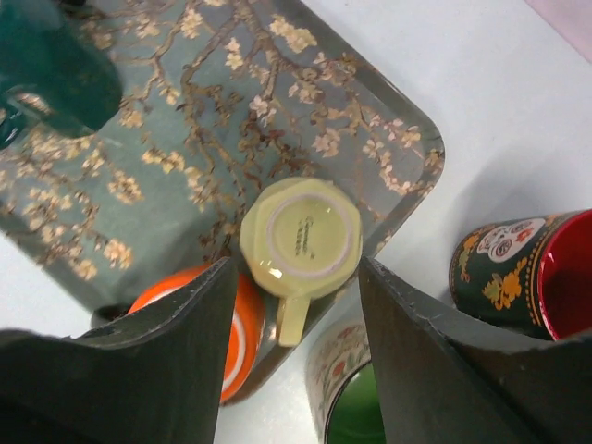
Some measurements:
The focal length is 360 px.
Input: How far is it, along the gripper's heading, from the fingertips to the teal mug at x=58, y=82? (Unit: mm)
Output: 141 millimeters
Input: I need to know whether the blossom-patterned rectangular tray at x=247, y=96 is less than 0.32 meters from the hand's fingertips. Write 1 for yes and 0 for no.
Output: 1
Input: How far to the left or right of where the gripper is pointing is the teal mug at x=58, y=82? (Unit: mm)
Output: left by 159 millimeters
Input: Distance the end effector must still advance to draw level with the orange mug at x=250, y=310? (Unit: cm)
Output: 2.1 centimeters
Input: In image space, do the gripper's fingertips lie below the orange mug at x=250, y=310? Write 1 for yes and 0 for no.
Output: 0
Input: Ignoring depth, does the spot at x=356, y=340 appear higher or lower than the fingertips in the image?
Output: lower
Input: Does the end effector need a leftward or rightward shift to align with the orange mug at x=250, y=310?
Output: left
